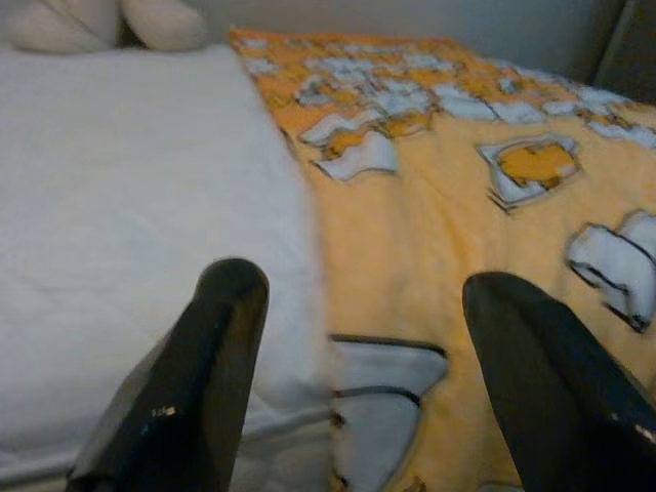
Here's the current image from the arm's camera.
Operator: closer to camera: pixel (463, 93) or pixel (159, 202)? Reply in plain English.
Robot: It's pixel (159, 202).
Operator: In this picture, how far from the camera is pixel (390, 397)? Reply in plain English.
Robot: About 34.9 centimetres from the camera.
Operator: If I'm looking through this camera, how far away is pixel (301, 460)? Reply in plain English.
Robot: The camera is 34.7 centimetres from pixel (301, 460).
Operator: Work out how far pixel (301, 460) is from pixel (390, 397). Reply in plain English.
Robot: Approximately 9.0 centimetres.
Operator: Find how much deeper pixel (540, 204) is than pixel (412, 344) in this image. Reply in plain English.
Robot: The gap is 11.6 centimetres.
Operator: Distance, pixel (463, 93) to pixel (412, 344)? Reply in plain English.
Robot: It comes to 68.4 centimetres.
